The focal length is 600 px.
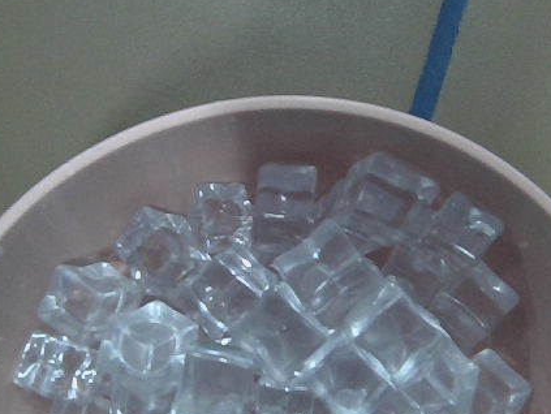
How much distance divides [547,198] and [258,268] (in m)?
0.090

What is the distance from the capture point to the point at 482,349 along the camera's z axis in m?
0.210

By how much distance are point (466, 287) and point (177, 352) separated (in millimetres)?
97

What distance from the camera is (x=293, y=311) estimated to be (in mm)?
192

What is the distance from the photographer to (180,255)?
0.205 metres

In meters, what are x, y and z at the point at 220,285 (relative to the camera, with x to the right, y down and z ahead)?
(-0.018, 0.026, 0.199)

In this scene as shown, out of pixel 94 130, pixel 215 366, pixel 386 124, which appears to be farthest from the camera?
pixel 94 130

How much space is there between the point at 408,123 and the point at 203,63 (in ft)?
0.393

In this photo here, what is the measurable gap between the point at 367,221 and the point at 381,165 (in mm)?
20

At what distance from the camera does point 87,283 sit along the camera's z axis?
19.6 centimetres

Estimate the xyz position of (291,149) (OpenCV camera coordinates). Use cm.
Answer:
(0.5, -1.8, 18.6)

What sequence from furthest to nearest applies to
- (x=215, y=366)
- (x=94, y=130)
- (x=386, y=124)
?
(x=94, y=130)
(x=215, y=366)
(x=386, y=124)

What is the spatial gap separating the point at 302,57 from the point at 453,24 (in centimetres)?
6.4

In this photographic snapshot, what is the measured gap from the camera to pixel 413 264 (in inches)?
7.64

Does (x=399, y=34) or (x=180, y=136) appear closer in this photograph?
(x=180, y=136)

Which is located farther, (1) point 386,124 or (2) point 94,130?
(2) point 94,130

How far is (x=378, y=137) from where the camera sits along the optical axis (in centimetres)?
16.8

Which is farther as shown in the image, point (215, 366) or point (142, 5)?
point (142, 5)

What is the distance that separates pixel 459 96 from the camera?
25.2cm

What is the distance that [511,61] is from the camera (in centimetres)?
25.2

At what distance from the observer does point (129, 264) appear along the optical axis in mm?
204

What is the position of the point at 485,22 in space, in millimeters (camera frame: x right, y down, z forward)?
(87, -76, 252)

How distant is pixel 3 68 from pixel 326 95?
13.2 centimetres
